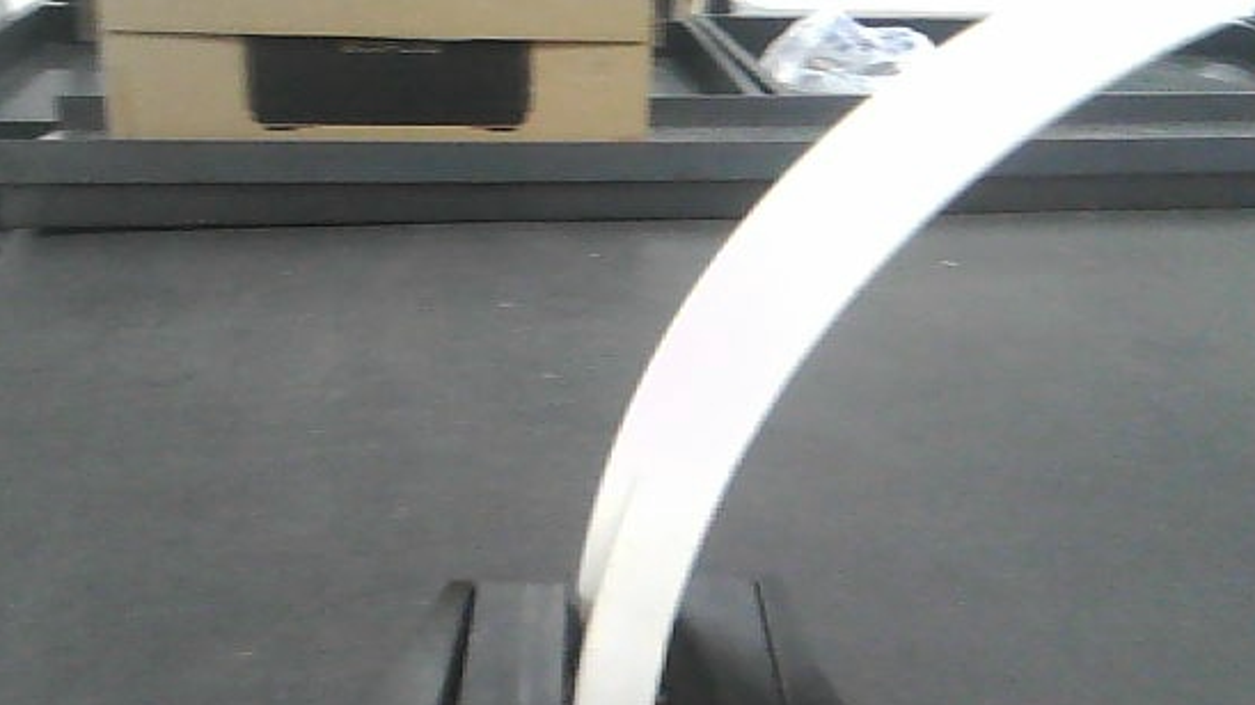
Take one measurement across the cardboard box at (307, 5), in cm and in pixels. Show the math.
Actual size ≈ 44.4 cm
Edge pixels: (98, 0), (650, 14)
Size in the image = √((650 − 98)² + (14 − 0)²) = 552 px
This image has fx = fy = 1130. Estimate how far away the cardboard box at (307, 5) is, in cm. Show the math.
Depth = focal length × actual size ÷ size in the image = 1130 × 44.4 ÷ 552 = 90.9 cm
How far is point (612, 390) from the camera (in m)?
0.783
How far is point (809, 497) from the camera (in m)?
0.680
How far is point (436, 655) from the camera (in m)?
0.099
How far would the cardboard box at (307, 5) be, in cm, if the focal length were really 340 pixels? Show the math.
Depth = focal length × actual size ÷ size in the image = 340 × 44.4 ÷ 552 = 27.3 cm
